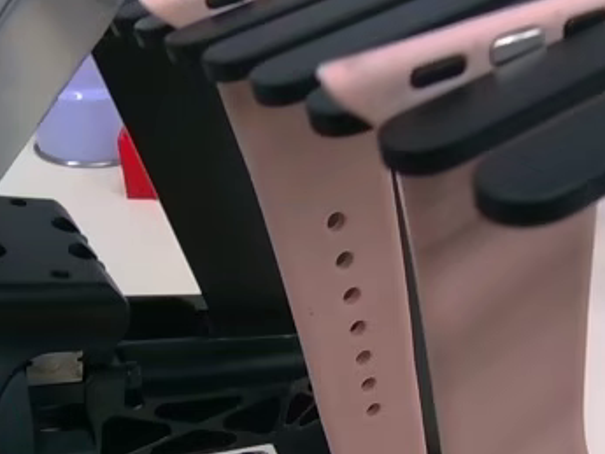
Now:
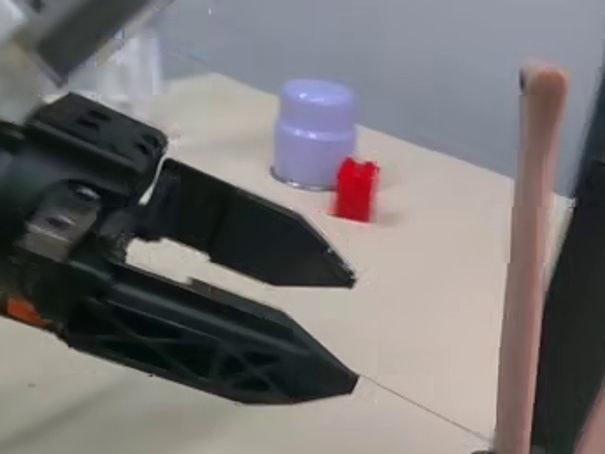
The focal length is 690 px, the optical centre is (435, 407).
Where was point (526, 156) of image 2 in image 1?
moved
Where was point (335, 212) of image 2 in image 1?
[123, 187]
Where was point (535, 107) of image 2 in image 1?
moved
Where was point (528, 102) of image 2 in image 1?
moved
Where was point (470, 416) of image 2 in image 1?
hidden
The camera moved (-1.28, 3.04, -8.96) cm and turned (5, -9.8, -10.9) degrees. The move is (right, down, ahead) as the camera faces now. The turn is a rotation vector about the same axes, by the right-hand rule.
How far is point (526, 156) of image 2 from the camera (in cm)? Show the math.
Match in image 1: it moved, so can't triangulate
Depth: about 6.8 cm
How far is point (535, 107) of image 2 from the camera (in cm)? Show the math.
Match in image 1: it moved, so can't triangulate
Depth: about 6.5 cm
